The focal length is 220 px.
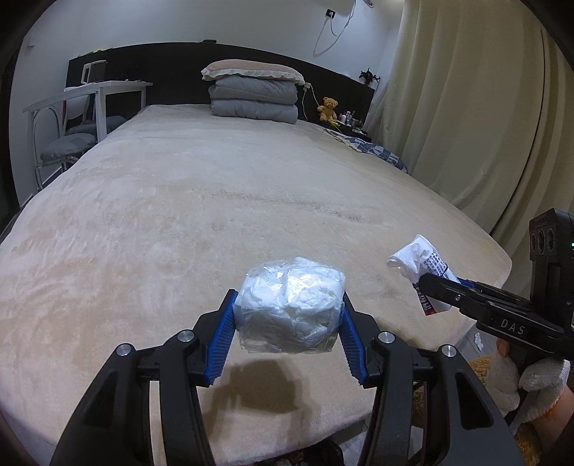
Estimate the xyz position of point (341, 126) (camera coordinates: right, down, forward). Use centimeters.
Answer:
(49.6, -105.9, 183.6)

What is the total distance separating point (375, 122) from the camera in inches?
72.90

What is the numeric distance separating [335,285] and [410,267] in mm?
100

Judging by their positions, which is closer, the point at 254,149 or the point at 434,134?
the point at 254,149

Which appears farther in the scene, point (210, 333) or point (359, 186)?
point (359, 186)

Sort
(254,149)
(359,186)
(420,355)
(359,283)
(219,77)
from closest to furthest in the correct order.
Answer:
(420,355) < (359,283) < (359,186) < (254,149) < (219,77)

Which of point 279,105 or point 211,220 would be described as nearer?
point 211,220

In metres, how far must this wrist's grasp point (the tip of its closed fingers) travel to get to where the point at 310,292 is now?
0.040

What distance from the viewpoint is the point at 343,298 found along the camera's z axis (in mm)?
101

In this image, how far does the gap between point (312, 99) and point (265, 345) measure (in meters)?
2.168

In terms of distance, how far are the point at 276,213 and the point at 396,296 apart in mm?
218

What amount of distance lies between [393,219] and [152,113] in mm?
1350

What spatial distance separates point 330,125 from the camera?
1.821m

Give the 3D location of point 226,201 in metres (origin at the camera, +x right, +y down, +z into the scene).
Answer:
(-0.097, -0.061, 0.336)

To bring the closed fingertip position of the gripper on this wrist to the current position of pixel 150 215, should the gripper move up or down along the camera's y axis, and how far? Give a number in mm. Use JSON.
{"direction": "up", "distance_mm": 67}

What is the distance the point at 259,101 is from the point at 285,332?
1.529 m

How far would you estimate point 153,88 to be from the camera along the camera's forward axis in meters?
1.228

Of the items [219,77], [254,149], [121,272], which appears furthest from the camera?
[219,77]

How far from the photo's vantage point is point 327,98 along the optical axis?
70.22 inches

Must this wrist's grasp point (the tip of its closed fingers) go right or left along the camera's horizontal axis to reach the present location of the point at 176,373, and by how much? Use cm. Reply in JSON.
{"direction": "left", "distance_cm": 3.5}

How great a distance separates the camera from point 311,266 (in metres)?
0.109

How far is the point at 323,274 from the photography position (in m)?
0.104

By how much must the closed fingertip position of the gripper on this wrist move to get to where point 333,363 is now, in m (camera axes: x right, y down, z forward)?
(0.044, 0.083, 0.054)

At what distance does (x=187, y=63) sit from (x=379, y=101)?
182.1 centimetres

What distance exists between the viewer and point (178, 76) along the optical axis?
1.254m

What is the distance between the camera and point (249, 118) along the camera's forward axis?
129.1 cm

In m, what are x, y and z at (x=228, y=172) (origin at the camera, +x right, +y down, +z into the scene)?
(-0.121, -0.136, 0.424)
